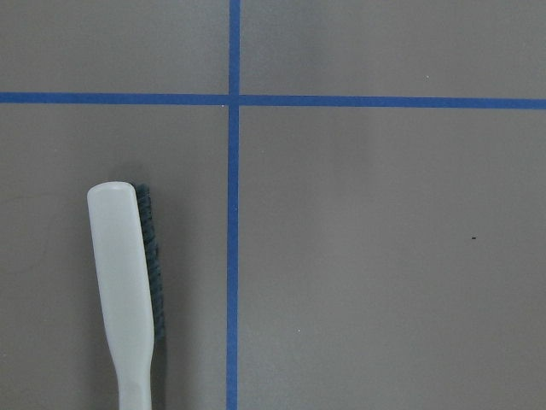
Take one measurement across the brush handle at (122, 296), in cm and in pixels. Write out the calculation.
Physical size ≈ 3.8 cm
Edge pixels: (101, 299), (149, 293)
Size in the image = √((149 - 101)² + (299 - 293)²) = 48 px
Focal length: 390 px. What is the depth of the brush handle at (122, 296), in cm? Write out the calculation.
Depth = focal length × physical size / size in the image = 390 × 3.8 / 48 = 30.9 cm
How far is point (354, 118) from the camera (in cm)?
37.7
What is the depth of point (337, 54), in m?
0.378
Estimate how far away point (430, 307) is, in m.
0.374
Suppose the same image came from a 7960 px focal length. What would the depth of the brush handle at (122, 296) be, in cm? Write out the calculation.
Depth = focal length × physical size / size in the image = 7960 × 3.8 / 48 = 630.2 cm
